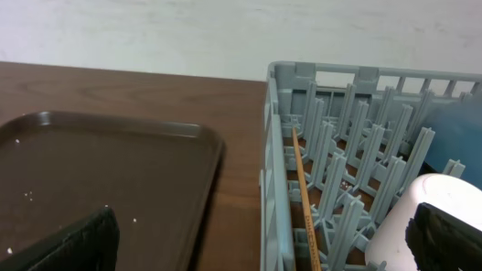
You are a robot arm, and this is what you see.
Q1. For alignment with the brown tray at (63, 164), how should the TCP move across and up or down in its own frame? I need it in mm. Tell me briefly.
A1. The gripper should go 240 mm left and 124 mm down.

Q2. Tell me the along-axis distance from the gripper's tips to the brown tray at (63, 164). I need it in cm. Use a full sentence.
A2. In the gripper's forward direction, the gap from the tips to the brown tray at (63, 164) measures 23.3 cm.

